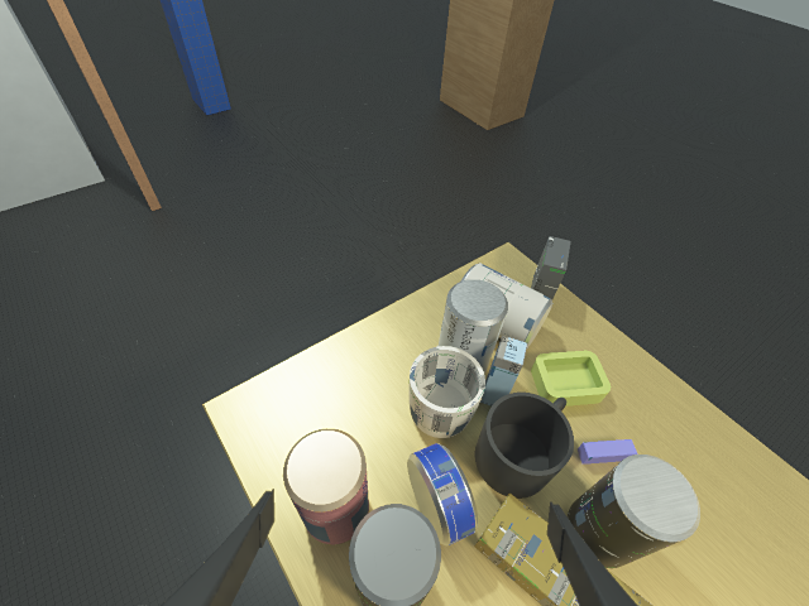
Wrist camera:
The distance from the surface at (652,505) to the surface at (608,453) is 133 mm.
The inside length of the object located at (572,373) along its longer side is 62 mm.
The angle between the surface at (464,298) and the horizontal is 0°.
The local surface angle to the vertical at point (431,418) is 2°.
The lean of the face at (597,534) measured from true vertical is 0°.
